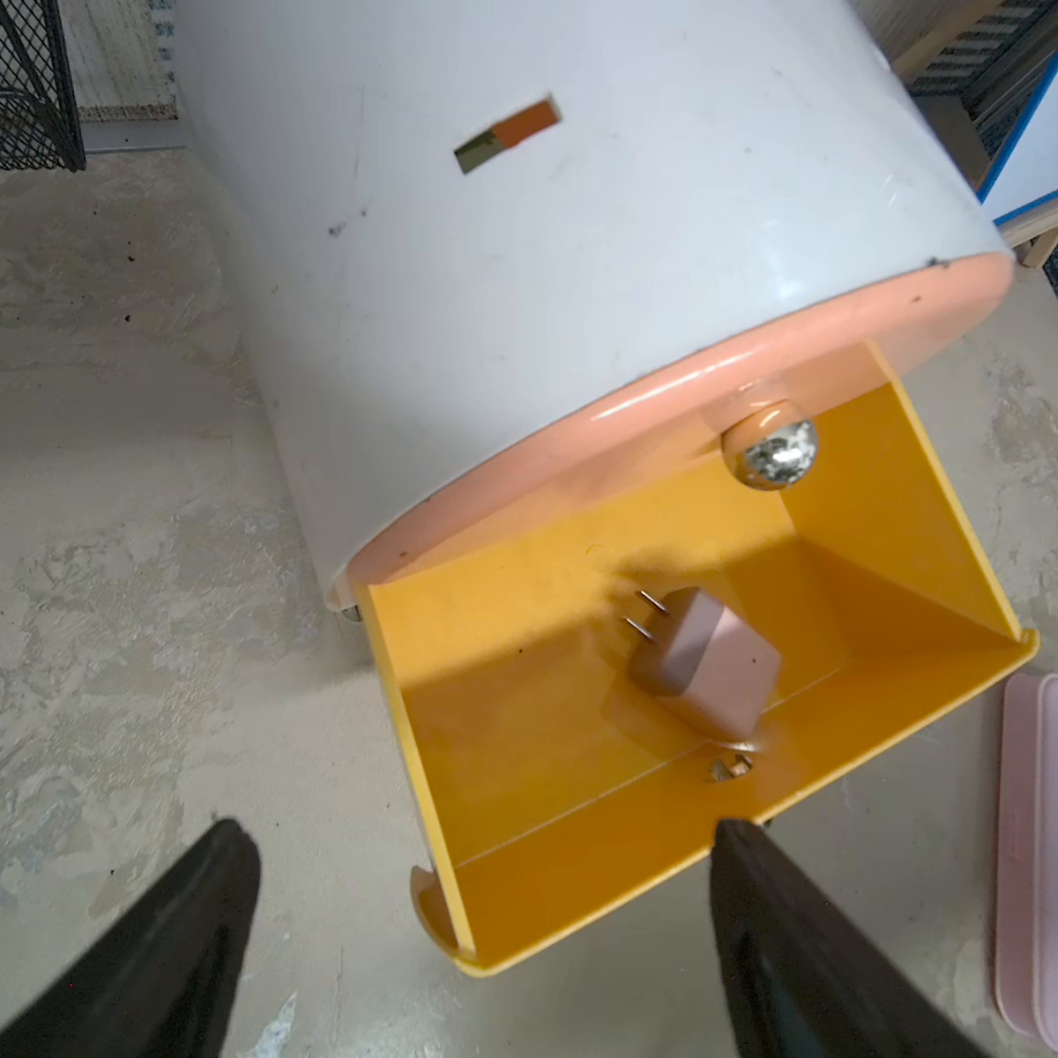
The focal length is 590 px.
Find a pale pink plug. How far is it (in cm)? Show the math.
Location: (708, 666)
Endpoints: (667, 707), (731, 611)
Size in pixels = sqrt((731 - 667)^2 + (707 - 611)^2) = 115 px
True size: about 4.6 cm
Distance from the camera = focal length * true size / size in pixels = 590 * 4.6 / 115 = 23.6 cm
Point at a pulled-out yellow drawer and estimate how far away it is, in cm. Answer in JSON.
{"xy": [573, 802], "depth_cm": 23.1}
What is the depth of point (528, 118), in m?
0.12
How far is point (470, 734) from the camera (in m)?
0.23
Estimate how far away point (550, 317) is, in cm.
11.7
